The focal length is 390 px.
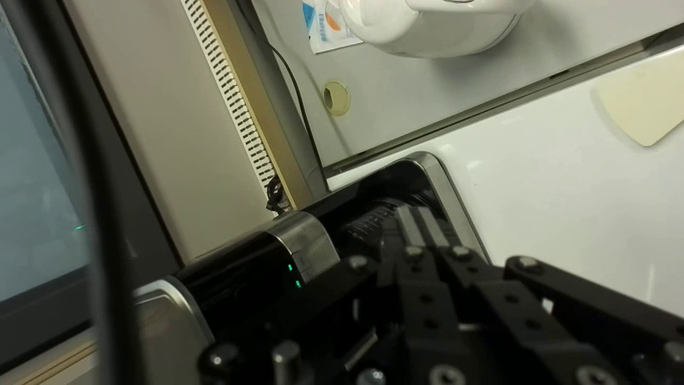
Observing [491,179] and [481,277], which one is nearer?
[481,277]

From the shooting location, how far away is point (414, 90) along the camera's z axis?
0.670 m

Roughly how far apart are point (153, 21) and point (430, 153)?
53.9 cm

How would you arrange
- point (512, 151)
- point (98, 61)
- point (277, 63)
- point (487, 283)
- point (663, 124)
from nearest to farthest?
1. point (487, 283)
2. point (663, 124)
3. point (512, 151)
4. point (98, 61)
5. point (277, 63)

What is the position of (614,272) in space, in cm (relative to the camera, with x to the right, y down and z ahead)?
(28.3, 8.2, 40.9)

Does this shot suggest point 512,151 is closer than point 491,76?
Yes

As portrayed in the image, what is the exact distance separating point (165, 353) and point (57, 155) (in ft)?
1.554

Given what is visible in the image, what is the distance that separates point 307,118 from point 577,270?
0.577 m

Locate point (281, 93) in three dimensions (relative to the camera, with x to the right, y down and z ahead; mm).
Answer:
(-125, -206, 806)

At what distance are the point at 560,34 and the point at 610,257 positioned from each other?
0.968 feet

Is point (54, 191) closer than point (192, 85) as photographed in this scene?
Yes

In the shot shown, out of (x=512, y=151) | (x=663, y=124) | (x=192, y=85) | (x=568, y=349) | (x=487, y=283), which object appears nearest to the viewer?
(x=568, y=349)

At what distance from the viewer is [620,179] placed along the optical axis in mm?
383

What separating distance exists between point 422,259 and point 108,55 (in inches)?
26.57

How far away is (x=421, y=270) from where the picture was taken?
0.391ft

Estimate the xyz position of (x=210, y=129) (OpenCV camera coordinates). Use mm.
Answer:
(-241, -118, 715)

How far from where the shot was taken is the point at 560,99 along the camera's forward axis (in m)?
0.398

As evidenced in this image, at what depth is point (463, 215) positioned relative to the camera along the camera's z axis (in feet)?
1.592

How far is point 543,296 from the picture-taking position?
0.113 metres

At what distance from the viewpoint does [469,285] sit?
0.110m

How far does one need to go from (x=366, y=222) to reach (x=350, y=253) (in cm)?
4.2

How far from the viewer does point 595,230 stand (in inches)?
16.16

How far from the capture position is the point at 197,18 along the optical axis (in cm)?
73.1
